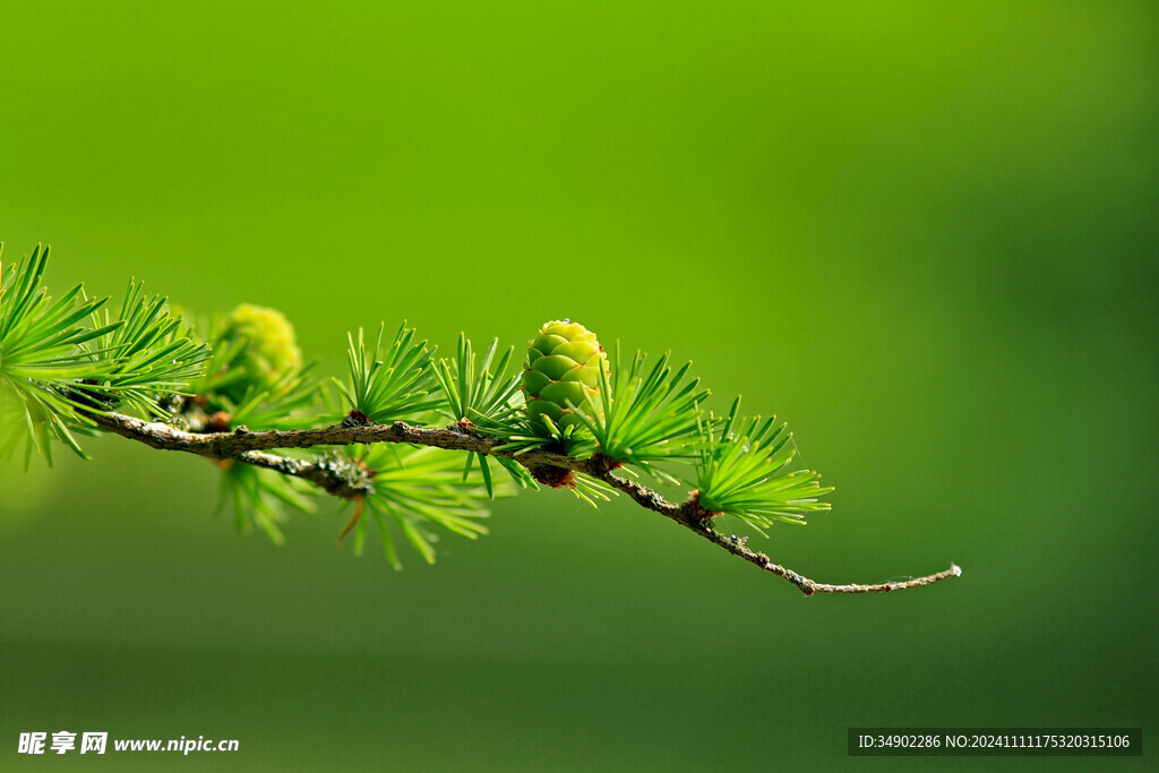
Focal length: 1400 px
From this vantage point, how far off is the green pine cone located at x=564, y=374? 30.3 centimetres
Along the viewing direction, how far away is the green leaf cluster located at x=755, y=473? 30.1 centimetres
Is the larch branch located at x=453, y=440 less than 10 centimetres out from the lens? no
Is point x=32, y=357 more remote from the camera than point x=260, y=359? no
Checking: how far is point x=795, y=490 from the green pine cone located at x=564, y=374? 5.6 centimetres
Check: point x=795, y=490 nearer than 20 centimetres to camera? no
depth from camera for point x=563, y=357 30.4 centimetres
